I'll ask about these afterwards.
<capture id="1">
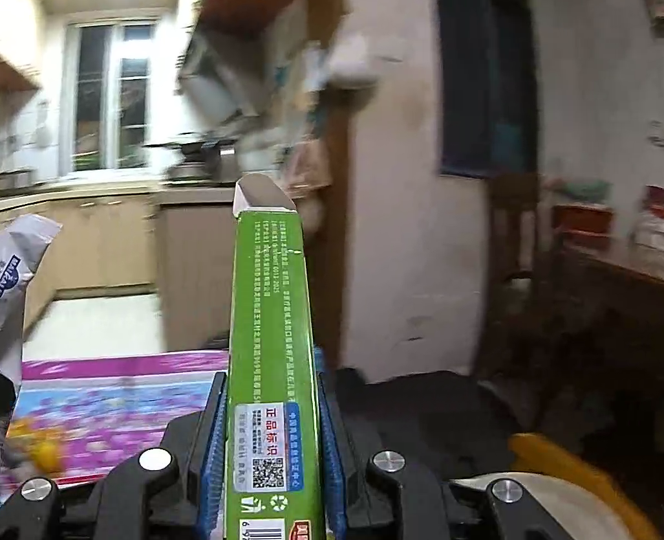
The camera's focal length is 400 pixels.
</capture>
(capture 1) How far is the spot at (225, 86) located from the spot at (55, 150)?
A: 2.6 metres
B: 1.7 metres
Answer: B: 1.7 metres
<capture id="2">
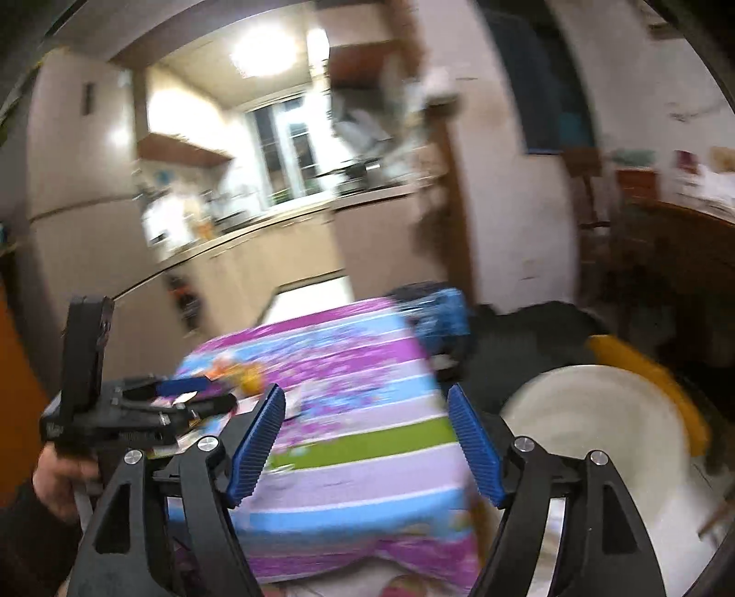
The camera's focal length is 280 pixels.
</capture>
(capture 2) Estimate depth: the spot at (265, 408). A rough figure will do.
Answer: 0.1 metres
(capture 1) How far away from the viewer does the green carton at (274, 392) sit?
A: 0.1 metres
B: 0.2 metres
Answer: A: 0.1 metres
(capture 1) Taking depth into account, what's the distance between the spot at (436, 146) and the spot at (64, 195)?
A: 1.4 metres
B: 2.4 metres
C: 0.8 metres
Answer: B: 2.4 metres
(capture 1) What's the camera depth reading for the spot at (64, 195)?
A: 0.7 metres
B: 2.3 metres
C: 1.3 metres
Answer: B: 2.3 metres
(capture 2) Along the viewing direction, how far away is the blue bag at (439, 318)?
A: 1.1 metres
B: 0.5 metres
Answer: A: 1.1 metres
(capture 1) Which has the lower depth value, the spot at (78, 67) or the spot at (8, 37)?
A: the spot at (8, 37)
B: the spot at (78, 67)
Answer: A: the spot at (8, 37)
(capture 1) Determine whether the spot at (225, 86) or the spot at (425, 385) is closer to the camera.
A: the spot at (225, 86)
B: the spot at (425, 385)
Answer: B: the spot at (425, 385)
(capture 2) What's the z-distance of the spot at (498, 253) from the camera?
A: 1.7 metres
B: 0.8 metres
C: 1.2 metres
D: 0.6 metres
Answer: C: 1.2 metres
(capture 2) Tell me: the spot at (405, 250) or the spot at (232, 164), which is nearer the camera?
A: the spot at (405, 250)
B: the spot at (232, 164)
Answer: A: the spot at (405, 250)
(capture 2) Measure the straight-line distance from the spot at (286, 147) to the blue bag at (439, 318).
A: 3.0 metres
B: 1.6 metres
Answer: A: 3.0 metres
